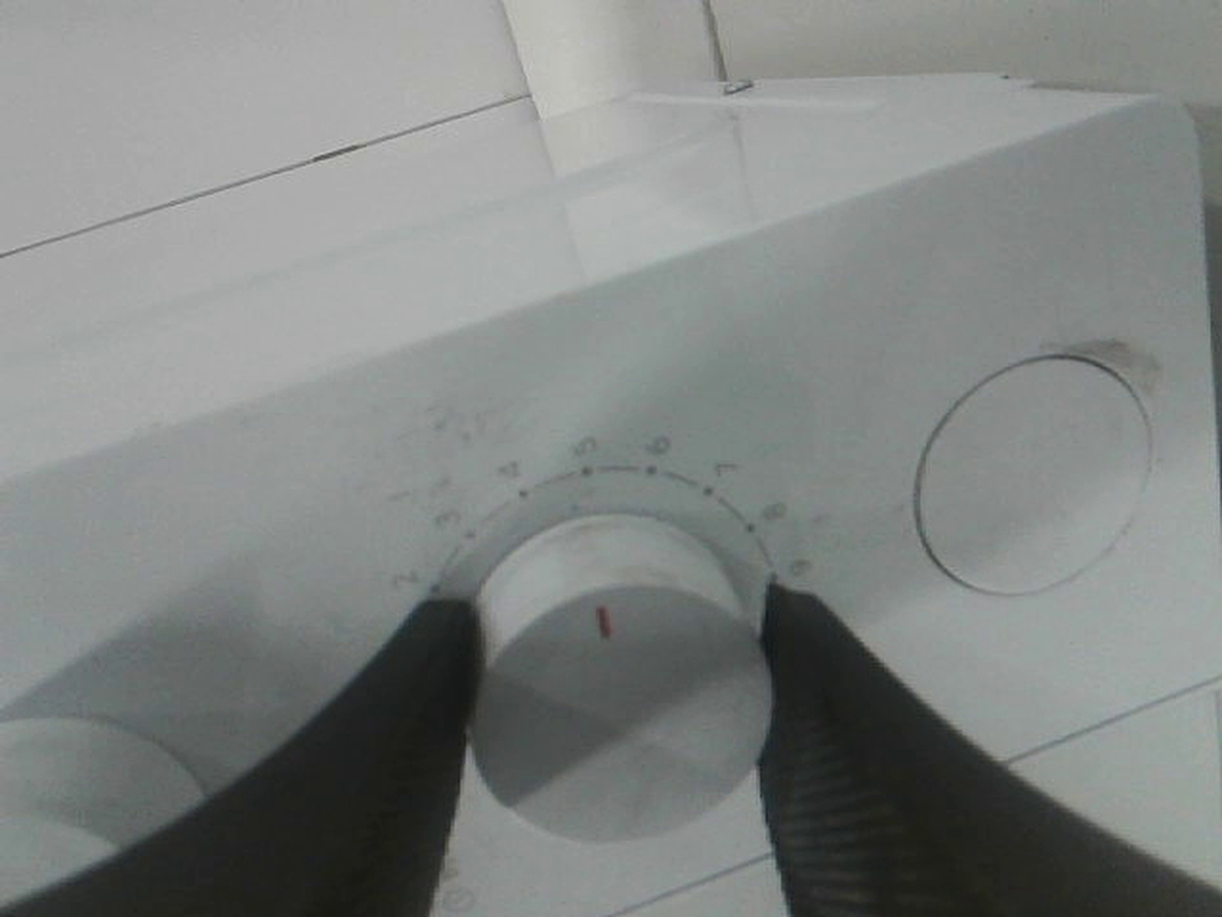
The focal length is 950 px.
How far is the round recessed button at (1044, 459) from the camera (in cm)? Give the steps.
True size ≈ 3.5 cm
Endpoints: (951, 577), (1116, 371)
Apparent size = √((1116 - 951)² + (577 - 371)²) = 264 px
Distance = focal length · true size / apparent size = 950 · 3.5 / 264 = 12.6 cm
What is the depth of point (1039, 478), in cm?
13.2
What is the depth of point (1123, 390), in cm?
13.0
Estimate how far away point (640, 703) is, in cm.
11.0
